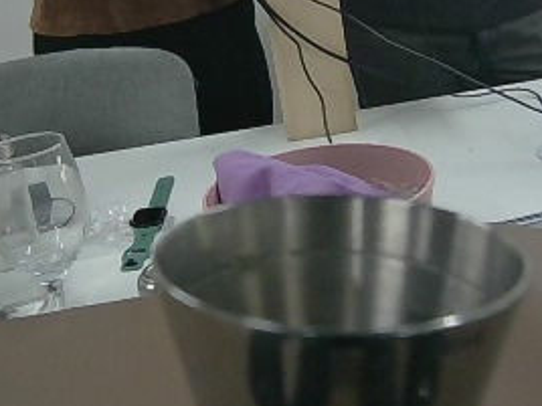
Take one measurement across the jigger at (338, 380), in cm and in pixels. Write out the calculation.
Physical span ≈ 5.7 cm
Opposite edges: (189, 380), (486, 380)
Span in pixels = 486 - 189 = 297 px
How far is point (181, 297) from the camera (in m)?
0.18
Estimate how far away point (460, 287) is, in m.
0.21
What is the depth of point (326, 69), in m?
1.20
